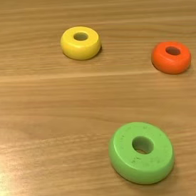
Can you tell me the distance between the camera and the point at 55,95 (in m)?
0.29

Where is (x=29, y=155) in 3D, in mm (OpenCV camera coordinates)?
(-59, 49, 238)

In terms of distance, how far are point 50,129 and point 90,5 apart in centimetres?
24.3

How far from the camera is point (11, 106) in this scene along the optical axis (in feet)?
0.90

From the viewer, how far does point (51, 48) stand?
344 mm

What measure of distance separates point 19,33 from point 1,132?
164mm

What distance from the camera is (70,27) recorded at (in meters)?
0.38

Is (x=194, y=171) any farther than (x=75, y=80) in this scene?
No

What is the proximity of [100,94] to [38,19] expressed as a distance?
16.8 cm

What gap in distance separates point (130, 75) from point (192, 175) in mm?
125

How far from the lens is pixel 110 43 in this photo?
0.36m

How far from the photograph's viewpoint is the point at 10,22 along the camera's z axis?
377 millimetres

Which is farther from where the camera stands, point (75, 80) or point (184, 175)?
point (75, 80)

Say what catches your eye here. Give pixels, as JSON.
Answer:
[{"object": "small yellow ring", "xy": [80, 50]}, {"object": "light green ring", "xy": [140, 170]}]

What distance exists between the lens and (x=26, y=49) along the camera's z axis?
0.34 m

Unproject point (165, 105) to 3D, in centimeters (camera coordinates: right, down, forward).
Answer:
(6.8, 0.7, 29.3)

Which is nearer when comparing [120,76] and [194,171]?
[194,171]

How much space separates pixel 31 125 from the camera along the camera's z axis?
0.26 m
